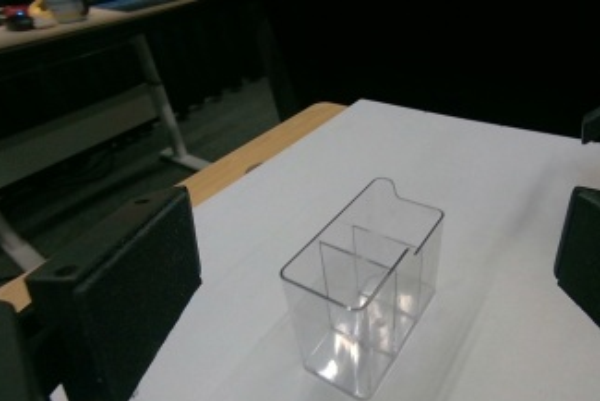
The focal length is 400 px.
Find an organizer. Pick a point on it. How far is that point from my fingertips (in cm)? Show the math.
Where the fingertips would meet: at (384, 229), depth ≈ 11.2 cm
Organizer: at (359, 278), depth ≈ 33.5 cm
Forward = object depth - fingertip depth = 33.5 - 11.2 = 22.3 cm
Right of the fingertips ≈ -0.2 cm
Down from the fingertips ≈ 4.5 cm
Straight-line distance = sqrt(forward^2 + right^2 + down^2) = sqrt(22.3^2 + (-0.2)^2 + 4.5^2) = 22.8 cm
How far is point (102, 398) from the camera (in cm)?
6.4
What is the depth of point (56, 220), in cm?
171.8
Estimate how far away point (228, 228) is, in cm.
46.0
